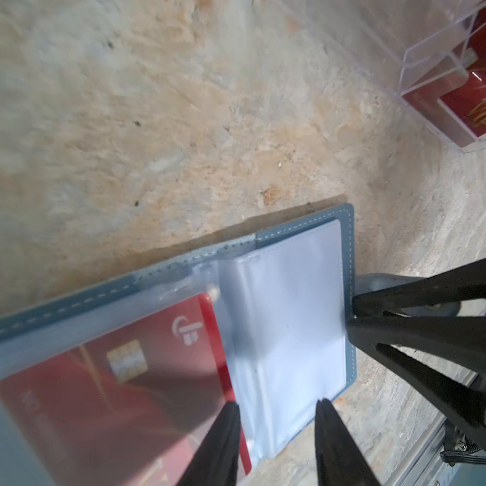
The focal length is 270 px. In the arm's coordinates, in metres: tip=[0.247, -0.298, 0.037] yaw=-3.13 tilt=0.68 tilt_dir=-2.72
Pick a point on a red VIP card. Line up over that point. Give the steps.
Red VIP card: pixel (113, 409)
Going straight down, the gripper lands at: (241, 381)
Error right in the picture: about -0.045 m
Error up in the picture: about 0.014 m (as if seen from straight overhead; perspective puts the point's pixel below the landing spot)
Picture right, in the arm's axes = (cos(yaw), sin(yaw)) = (cos(-3.13), sin(-3.13)) = (-1.000, -0.012)
Picture up, in the arm's axes = (-sin(yaw), cos(yaw)) = (0.012, -1.000)
Move = error right * picture right + error up * picture up = -0.045 * (-1.000, -0.012) + 0.014 * (0.012, -1.000) = (0.045, -0.013) m
Goal = tip + move = (0.247, -0.298) + (0.045, -0.013) = (0.292, -0.311) m
Distance to move = sqrt(0.045^2 + (-0.013)^2) = 0.047 m
Already lined up (within 0.02 m)? 0.047 >= 0.02, so no
